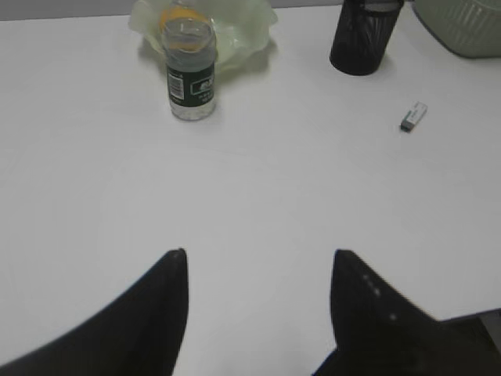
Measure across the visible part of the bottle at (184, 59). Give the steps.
True size ≈ 5.6 cm
Endpoints: (167, 62), (215, 56)
Size in the image = √((215 − 167)² + (62 − 56)²) = 48 px
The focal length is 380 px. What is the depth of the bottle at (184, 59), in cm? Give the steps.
Depth = focal length × true size / size in the image = 380 × 5.6 / 48 = 44.3 cm
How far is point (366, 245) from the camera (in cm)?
39.3
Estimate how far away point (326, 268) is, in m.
0.375
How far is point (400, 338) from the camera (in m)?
0.073
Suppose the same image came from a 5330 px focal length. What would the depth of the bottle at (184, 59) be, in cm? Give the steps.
Depth = focal length × true size / size in the image = 5330 × 5.6 / 48 = 621.8 cm
